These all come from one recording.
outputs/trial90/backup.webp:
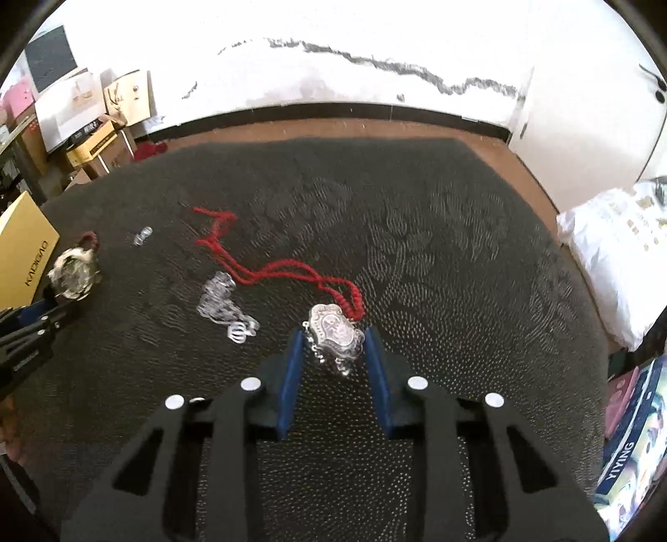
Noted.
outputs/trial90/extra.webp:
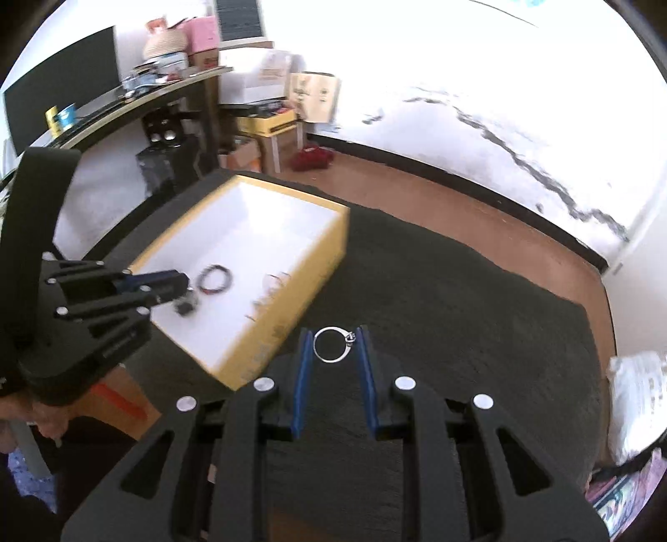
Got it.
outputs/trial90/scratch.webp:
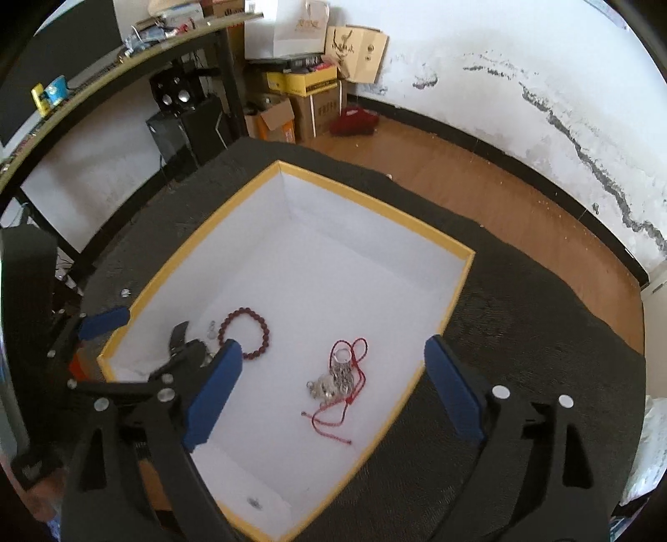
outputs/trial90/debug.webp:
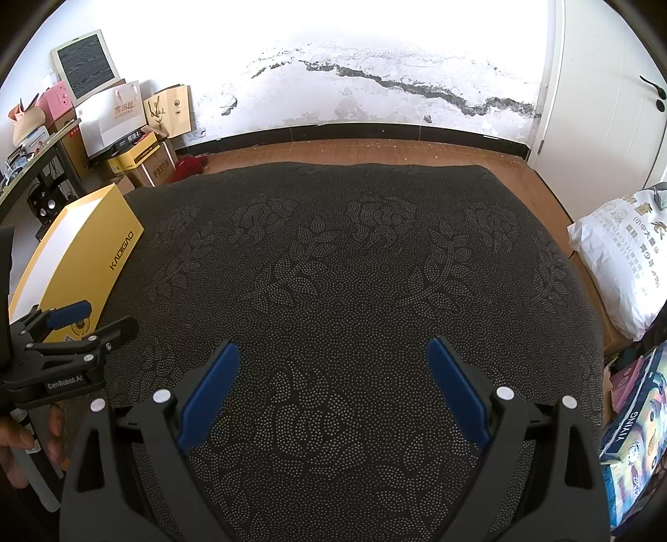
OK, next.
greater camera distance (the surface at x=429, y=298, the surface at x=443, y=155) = The surface at x=443, y=155
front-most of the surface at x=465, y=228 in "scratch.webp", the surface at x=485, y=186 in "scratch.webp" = The surface at x=465, y=228 in "scratch.webp"
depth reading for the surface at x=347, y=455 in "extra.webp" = 264 mm
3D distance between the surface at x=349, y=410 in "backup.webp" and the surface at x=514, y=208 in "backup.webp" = 257 mm
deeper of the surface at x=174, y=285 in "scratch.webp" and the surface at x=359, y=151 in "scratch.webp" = The surface at x=359, y=151 in "scratch.webp"
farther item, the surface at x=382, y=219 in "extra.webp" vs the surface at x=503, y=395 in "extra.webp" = The surface at x=382, y=219 in "extra.webp"
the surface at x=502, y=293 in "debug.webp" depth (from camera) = 237 mm
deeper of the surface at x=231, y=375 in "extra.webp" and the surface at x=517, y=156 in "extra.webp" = The surface at x=517, y=156 in "extra.webp"
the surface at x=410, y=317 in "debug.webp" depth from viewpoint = 233 mm
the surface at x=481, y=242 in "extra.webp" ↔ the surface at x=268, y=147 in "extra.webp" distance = 1286 mm
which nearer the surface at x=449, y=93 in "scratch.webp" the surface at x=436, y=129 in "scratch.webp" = The surface at x=449, y=93 in "scratch.webp"
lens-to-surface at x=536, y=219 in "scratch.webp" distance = 978 mm
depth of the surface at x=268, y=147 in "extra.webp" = 1308 mm
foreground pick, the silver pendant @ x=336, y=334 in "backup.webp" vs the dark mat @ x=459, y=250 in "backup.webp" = The silver pendant
